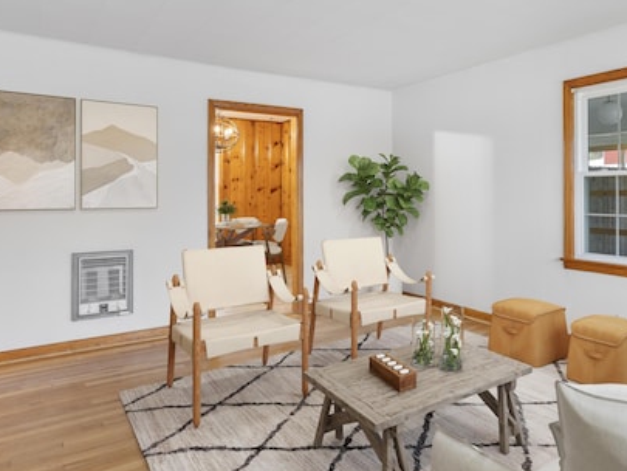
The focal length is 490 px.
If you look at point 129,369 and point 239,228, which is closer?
point 129,369

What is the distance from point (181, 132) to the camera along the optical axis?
4.83 meters

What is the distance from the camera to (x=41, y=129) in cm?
431

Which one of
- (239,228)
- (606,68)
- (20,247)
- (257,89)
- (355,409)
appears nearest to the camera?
(355,409)

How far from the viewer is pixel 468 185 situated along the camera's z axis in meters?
4.94

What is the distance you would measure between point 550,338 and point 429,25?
8.49 feet

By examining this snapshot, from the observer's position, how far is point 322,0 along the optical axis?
3.28 metres

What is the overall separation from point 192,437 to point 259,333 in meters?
0.65

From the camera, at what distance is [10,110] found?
4212 millimetres

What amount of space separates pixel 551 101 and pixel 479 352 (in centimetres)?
255

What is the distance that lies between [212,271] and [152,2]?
6.07ft

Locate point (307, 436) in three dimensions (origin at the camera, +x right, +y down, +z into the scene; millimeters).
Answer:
(-21, 1084, 2717)

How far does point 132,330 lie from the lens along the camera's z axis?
469 centimetres

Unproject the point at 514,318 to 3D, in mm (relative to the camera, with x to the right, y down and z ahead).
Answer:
(1553, 640, 3615)

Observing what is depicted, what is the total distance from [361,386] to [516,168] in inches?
117

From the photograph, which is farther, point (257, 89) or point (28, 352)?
point (257, 89)

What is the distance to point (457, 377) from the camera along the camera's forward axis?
235 centimetres

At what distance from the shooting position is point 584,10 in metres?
3.18

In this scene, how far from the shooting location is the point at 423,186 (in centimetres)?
539

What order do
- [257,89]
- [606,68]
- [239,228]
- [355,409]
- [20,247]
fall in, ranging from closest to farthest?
[355,409]
[606,68]
[20,247]
[257,89]
[239,228]

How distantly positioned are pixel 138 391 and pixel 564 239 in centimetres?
348

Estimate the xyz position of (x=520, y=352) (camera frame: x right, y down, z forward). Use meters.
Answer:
(1.59, 0.90, 3.59)
